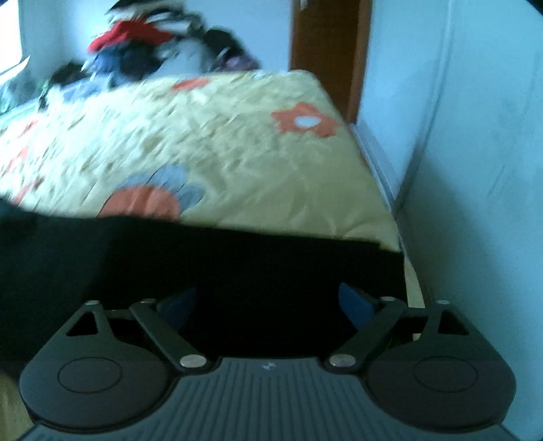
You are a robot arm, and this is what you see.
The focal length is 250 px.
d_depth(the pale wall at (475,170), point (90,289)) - 9.1 in
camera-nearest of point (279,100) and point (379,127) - point (279,100)
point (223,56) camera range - 66.2 in
